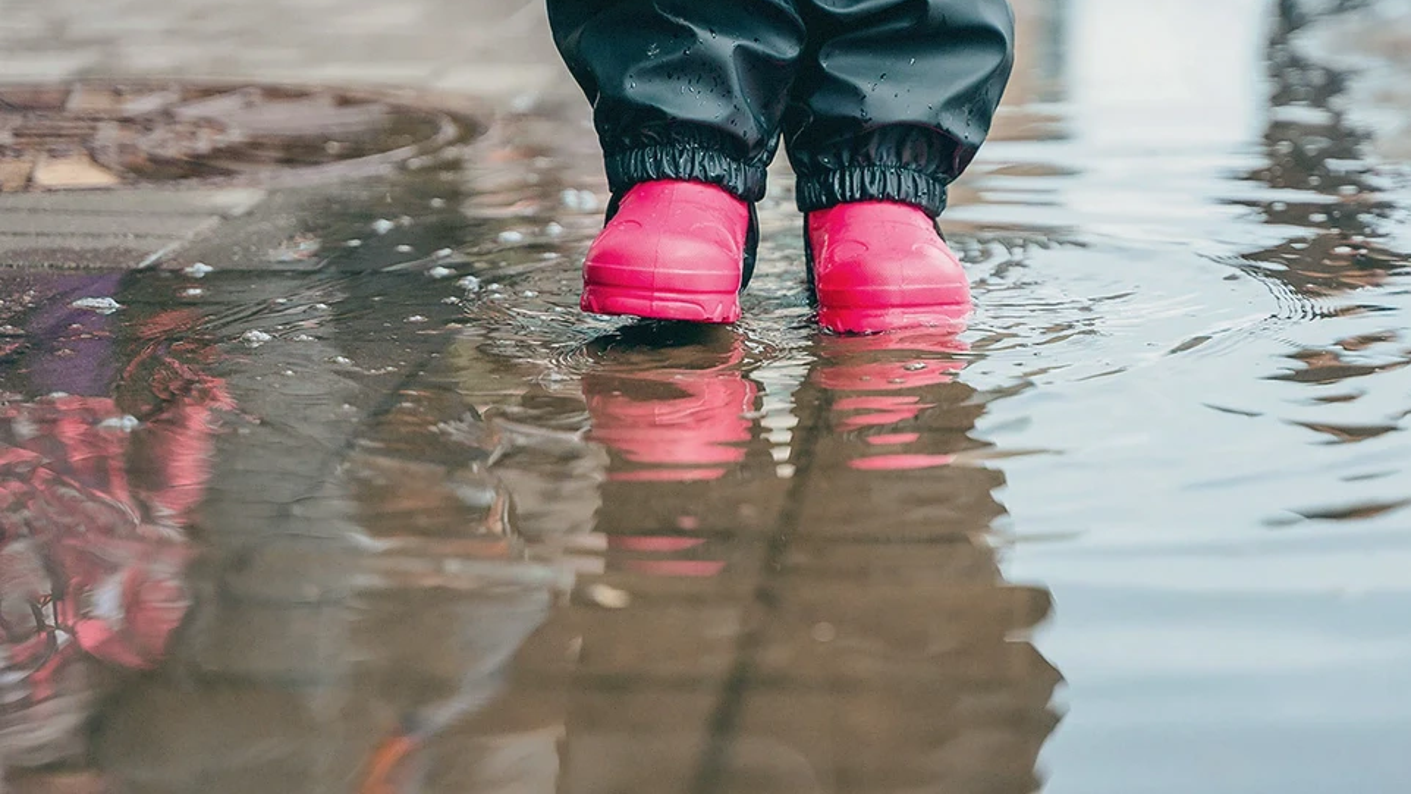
the pink rubber boot near column 669, row 256 broader than 0.047 m yep
For this image, determine the depth of the pink rubber boot near column 669, row 256. I need it in m. 1.38
What is the true length of the elastic pants cuff near column 684, row 170, not its size in pixels, in m? 0.08
